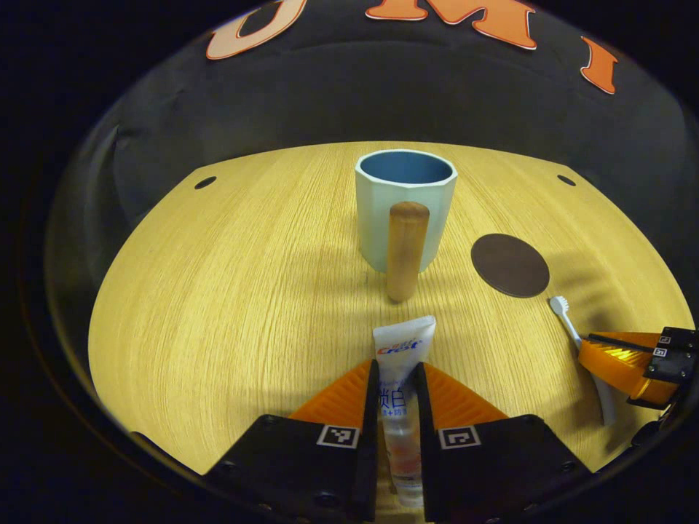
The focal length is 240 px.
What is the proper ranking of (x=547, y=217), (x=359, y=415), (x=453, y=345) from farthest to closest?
(x=547, y=217) > (x=453, y=345) > (x=359, y=415)

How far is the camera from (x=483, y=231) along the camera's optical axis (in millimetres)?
222

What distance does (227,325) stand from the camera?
17.7 cm

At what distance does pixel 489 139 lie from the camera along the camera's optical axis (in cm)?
40.3

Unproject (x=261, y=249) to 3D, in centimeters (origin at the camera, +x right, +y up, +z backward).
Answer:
(-9.4, 1.5, -23.5)

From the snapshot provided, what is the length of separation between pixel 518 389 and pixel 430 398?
89mm

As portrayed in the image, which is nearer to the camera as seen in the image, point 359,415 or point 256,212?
point 359,415

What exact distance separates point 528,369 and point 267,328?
0.209 m

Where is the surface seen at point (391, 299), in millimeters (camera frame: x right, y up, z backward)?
(33, -34, -180)

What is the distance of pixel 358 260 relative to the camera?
8.29 inches

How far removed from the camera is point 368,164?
0.165 metres

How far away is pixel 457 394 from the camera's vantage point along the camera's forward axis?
0.088m

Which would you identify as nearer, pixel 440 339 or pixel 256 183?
pixel 440 339

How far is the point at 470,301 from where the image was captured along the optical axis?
168mm

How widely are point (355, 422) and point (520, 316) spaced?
0.531 feet

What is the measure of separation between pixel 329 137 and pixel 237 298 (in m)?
0.432

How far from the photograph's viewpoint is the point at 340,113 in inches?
15.56

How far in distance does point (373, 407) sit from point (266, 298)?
0.140 meters

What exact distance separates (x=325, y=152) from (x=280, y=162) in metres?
0.089

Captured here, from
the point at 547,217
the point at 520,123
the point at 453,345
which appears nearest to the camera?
the point at 453,345

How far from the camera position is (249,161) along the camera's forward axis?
1.426 ft

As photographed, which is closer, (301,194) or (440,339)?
(440,339)

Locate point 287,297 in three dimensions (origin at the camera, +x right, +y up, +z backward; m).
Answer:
(-0.054, -0.033, -0.192)
